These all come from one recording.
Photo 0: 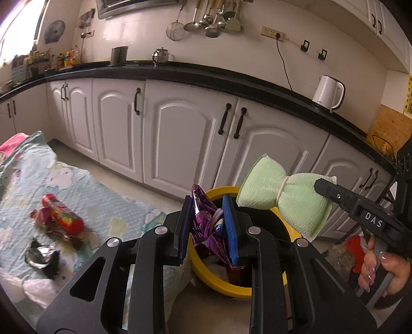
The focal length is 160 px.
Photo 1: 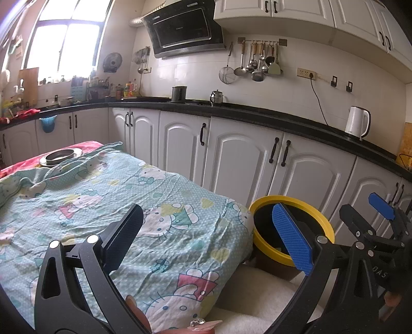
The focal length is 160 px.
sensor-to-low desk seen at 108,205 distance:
10.7 inches
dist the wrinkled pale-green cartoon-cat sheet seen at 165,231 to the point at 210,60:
59.6 inches
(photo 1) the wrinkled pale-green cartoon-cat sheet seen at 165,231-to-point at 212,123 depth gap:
23.6 inches
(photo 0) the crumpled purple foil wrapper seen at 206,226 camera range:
4.1 inches
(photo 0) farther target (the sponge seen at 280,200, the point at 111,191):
the point at 111,191
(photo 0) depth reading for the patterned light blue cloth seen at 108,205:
8.7 inches
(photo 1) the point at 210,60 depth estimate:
50.4 inches
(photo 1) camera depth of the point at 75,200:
10.1 inches
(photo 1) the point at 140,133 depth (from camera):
47.0 inches
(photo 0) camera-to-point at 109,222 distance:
7.8 inches
